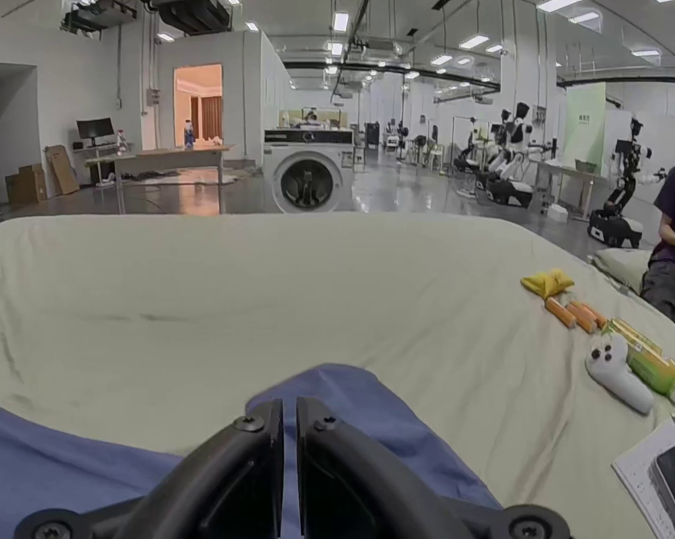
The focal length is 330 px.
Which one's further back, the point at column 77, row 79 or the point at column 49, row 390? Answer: the point at column 77, row 79
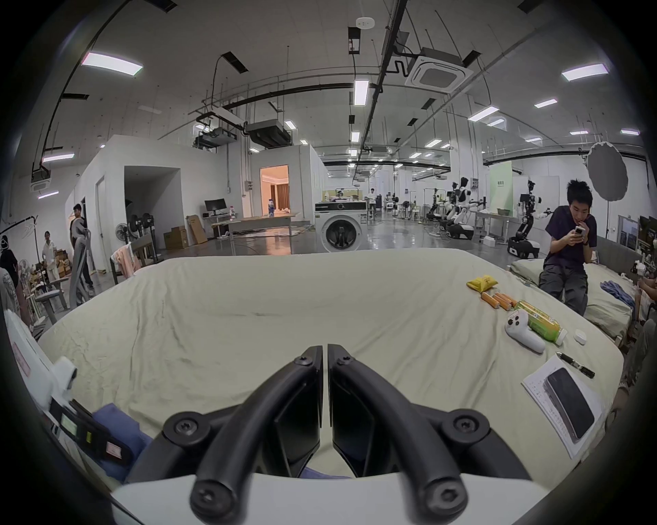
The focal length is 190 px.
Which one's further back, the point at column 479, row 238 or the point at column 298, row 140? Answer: the point at column 298, row 140
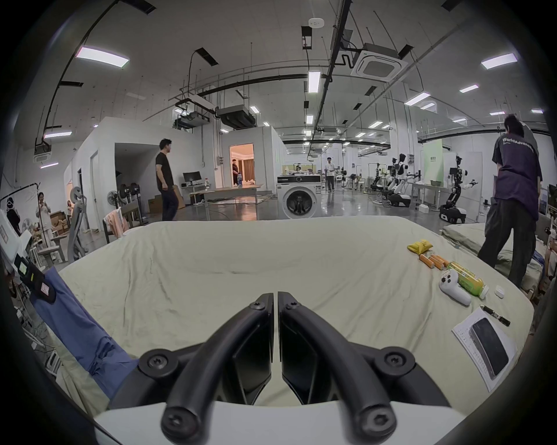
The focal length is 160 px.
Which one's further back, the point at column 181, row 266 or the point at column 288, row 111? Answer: the point at column 288, row 111
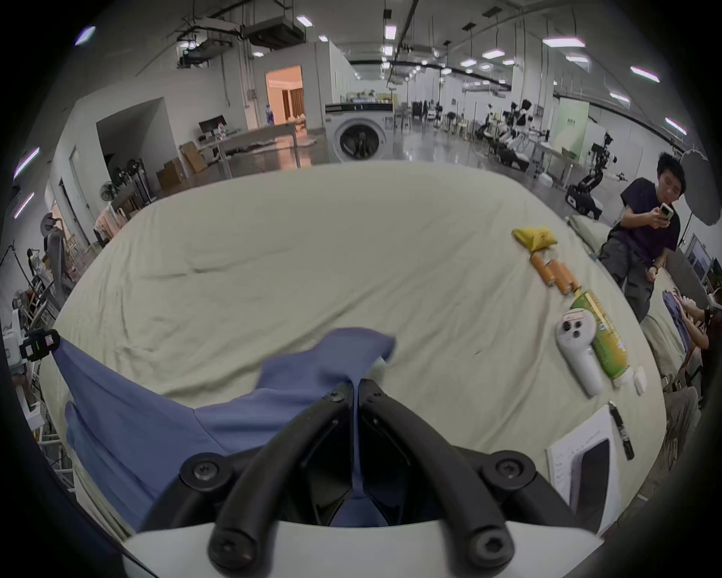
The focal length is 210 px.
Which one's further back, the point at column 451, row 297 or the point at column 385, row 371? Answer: the point at column 451, row 297
